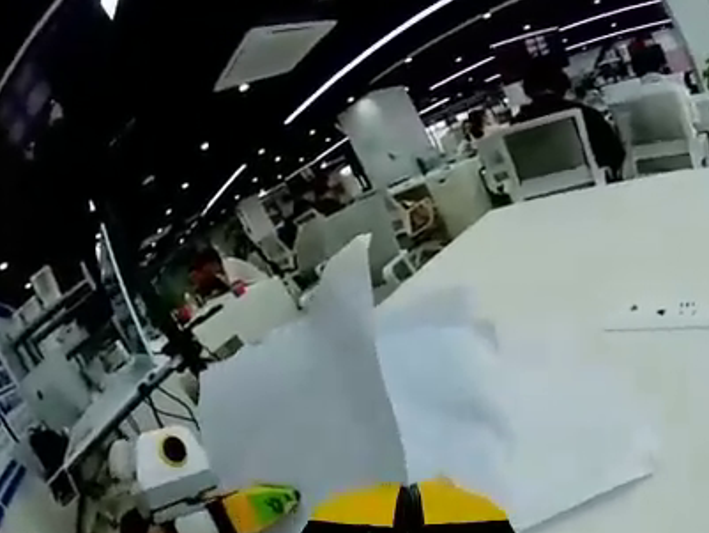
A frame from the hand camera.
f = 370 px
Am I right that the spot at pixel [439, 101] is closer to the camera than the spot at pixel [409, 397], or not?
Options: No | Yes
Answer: No
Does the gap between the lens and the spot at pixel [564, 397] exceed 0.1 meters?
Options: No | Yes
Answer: Yes
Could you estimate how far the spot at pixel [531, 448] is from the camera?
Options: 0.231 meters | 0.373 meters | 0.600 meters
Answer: 0.231 meters
